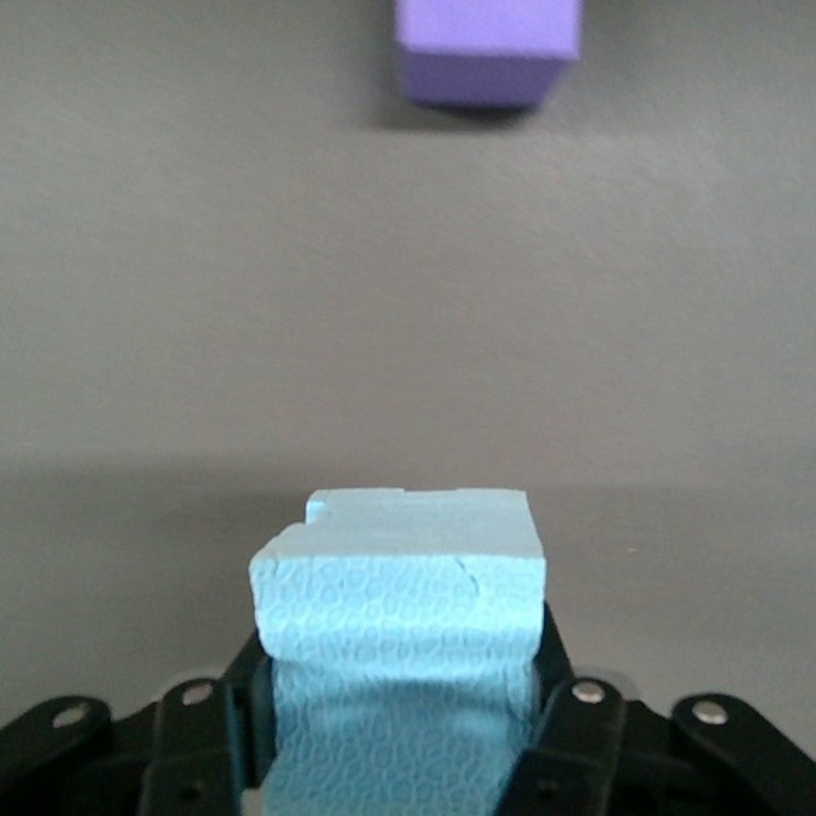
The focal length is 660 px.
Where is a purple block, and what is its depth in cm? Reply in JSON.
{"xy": [487, 48], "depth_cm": 23.2}
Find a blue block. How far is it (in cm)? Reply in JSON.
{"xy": [400, 595], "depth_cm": 12.4}
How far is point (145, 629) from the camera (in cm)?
31.0
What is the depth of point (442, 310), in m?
0.295
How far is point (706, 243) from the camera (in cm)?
29.6
